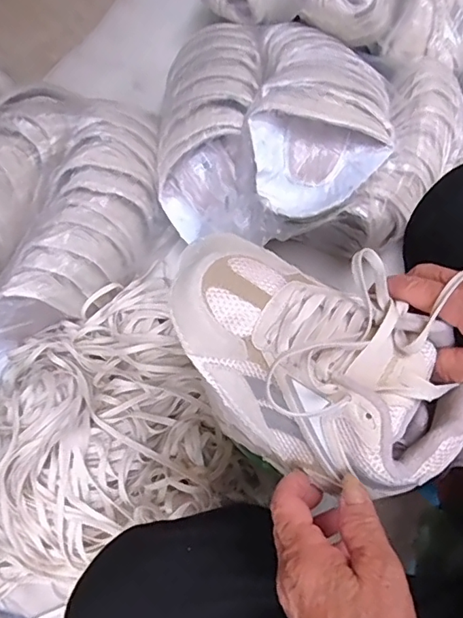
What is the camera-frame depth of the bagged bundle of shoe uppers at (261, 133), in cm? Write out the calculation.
Edge pixels: (160, 133), (393, 133)
Physical size across the view ≈ 33.2 cm
Size in the image = 393 - 160 = 233 px
Focal length ≈ 520 px
Distance from the camera = focal length · physical size / size in the image = 520 · 33.2 / 233 = 74.1 cm
